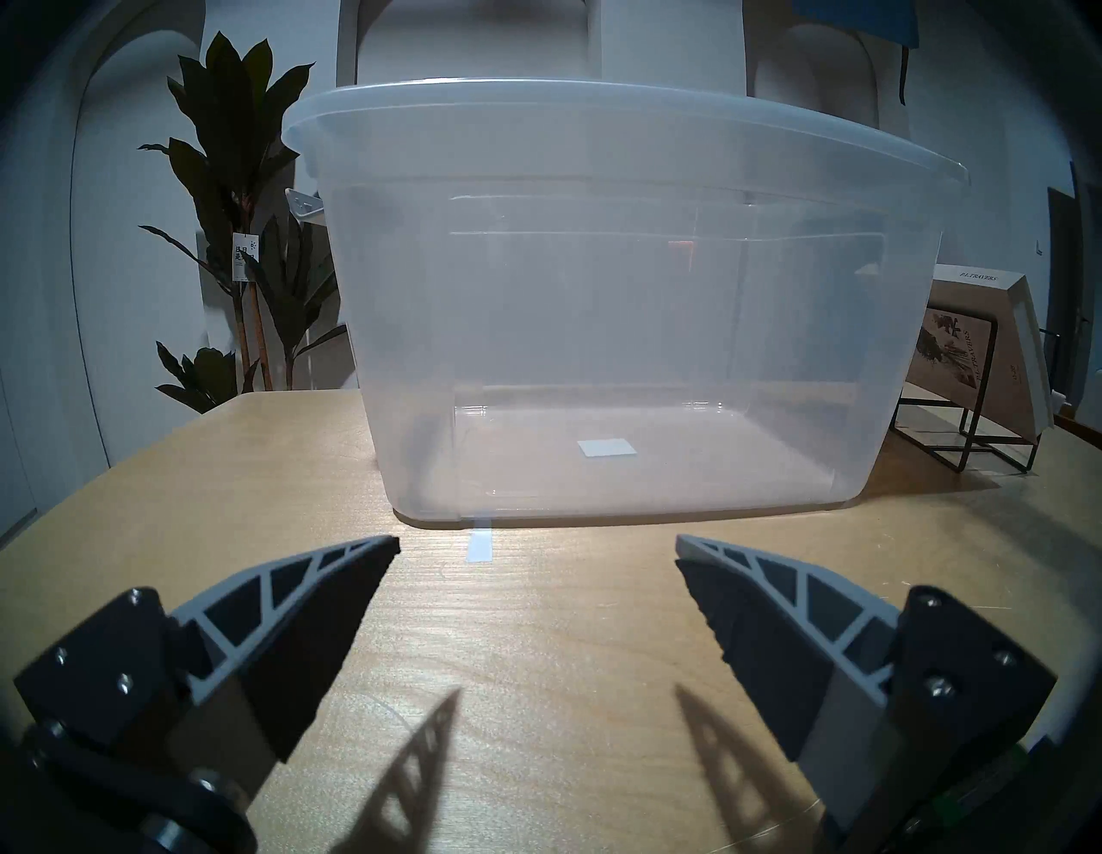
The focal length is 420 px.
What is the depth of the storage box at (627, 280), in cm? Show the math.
Actual span ≈ 22.9 cm
Edges: (623, 84), (633, 514)
Span in pixels = √((633 − 623)² + (514 − 84)²) = 430 px
Depth = focal length × actual span / span in pixels = 420 × 22.9 / 430 = 22.4 cm
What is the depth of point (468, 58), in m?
1.23
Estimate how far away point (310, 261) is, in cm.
114.5
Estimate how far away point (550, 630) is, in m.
0.18
